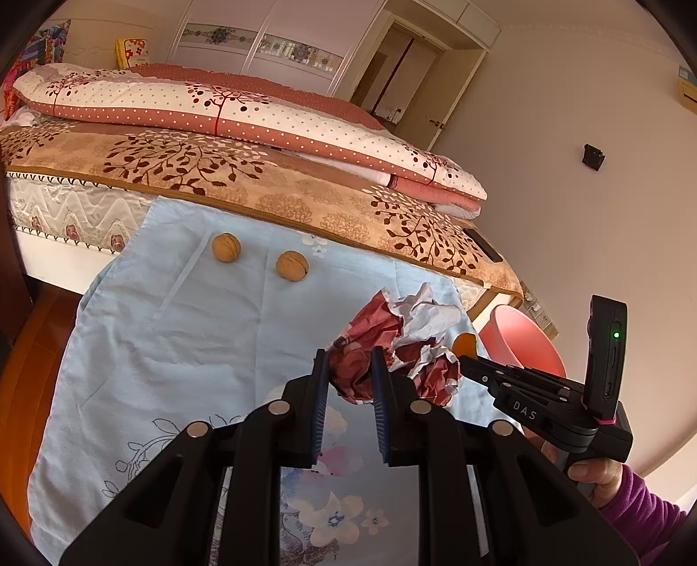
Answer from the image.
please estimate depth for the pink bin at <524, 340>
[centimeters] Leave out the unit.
49.9
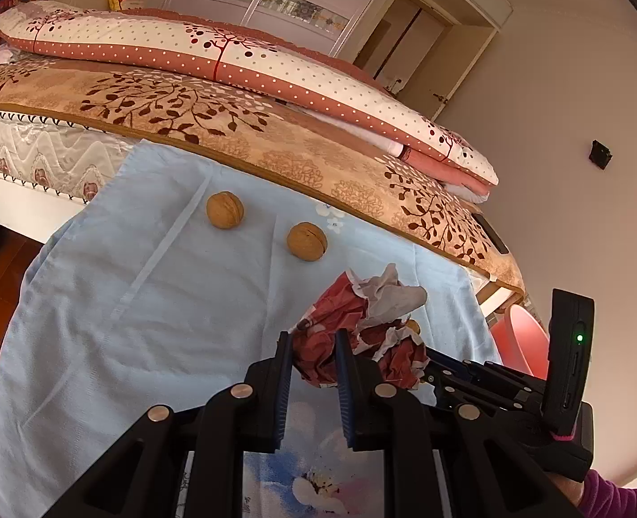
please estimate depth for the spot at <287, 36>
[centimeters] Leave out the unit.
185.0
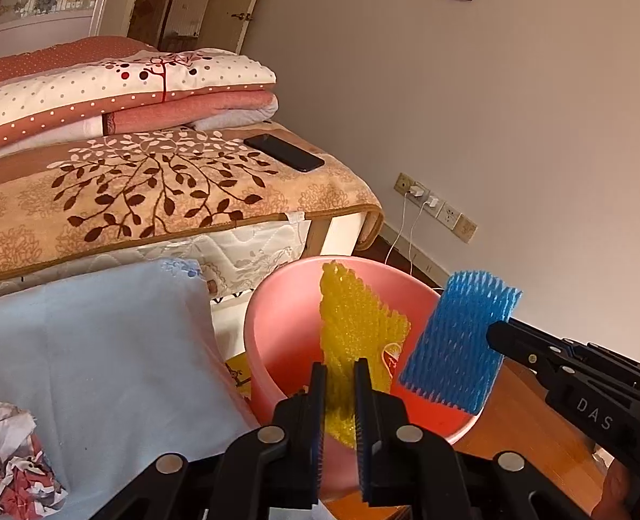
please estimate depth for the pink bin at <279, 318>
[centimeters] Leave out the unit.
32.7
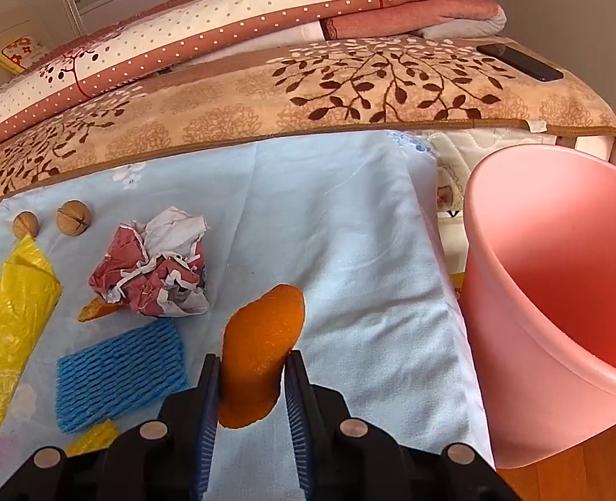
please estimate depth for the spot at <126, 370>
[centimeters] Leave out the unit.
17.6
